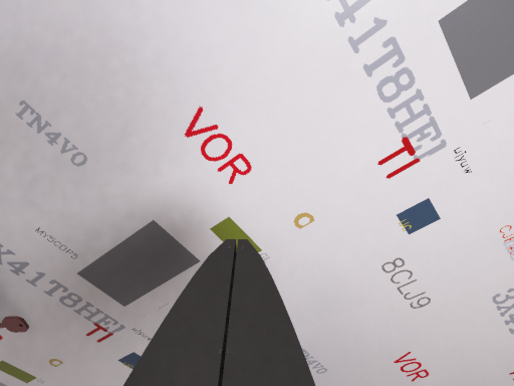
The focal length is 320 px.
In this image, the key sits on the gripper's left.
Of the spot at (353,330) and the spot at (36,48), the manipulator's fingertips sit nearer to the spot at (36,48).
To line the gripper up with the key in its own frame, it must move 20 cm down.
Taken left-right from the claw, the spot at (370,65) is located 8 cm right.
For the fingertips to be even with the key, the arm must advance 11 cm.
